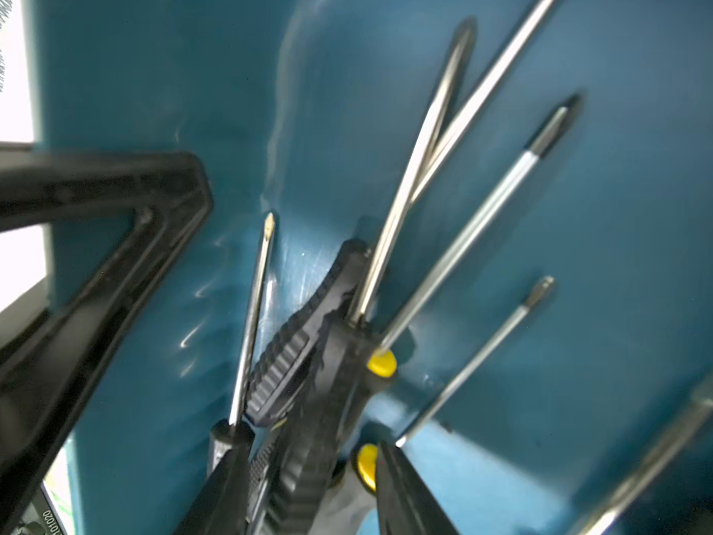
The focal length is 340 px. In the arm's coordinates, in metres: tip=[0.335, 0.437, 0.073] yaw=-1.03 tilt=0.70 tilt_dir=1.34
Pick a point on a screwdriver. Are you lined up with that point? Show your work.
Screwdriver: at (310, 464)
Going straight down, the gripper lands at: (309, 468)
Offset right in the picture ~ 0.000 m
Offset up in the picture ~ 0.001 m
Picture right, in the arm's axes = (cos(yaw), sin(yaw)) = (cos(-1.03), sin(-1.03)) = (0.515, -0.857)
Picture up, in the arm's axes = (-sin(yaw), cos(yaw)) = (0.857, 0.515)
Move = offset right * picture right + offset up * picture up = 0.000 * (0.515, -0.857) + 0.001 * (0.857, 0.515) = (0.001, 0.001) m
Target = tip + move = (0.335, 0.437) + (0.001, 0.001) = (0.336, 0.438) m
Distance to move = sqrt(0.001**2 + 0.001**2) = 0.001 m
Lined up (within 0.02 m)? 0.001 < 0.02, so yes
